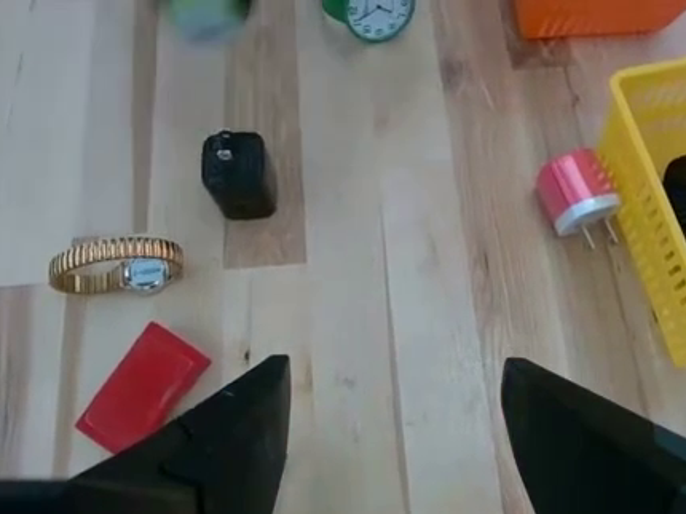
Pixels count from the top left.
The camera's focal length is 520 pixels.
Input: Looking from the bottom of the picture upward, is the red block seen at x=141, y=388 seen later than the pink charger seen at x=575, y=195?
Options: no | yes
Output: no
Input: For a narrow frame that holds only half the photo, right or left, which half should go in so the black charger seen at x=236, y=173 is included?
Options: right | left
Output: left
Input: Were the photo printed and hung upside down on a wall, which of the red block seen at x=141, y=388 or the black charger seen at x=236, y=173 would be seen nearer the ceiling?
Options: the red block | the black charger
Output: the red block
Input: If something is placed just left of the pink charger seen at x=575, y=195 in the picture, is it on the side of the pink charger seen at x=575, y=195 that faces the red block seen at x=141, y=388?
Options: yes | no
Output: yes
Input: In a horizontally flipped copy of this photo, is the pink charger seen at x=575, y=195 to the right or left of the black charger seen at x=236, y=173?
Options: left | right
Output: left
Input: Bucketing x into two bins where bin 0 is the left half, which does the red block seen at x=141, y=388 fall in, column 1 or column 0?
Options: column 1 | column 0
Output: column 0
